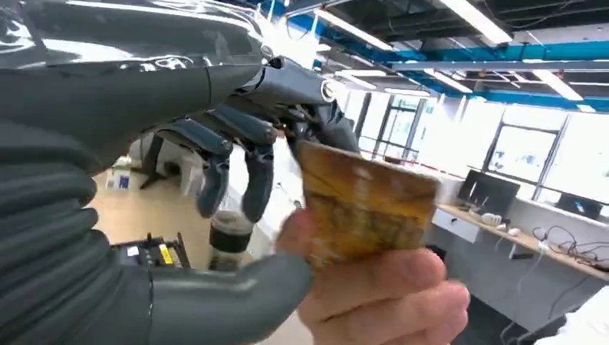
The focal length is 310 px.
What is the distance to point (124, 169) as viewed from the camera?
3.348 feet

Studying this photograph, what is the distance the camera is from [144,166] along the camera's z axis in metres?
1.11

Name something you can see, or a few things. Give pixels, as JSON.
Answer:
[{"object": "yellowish card", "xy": [363, 208]}]
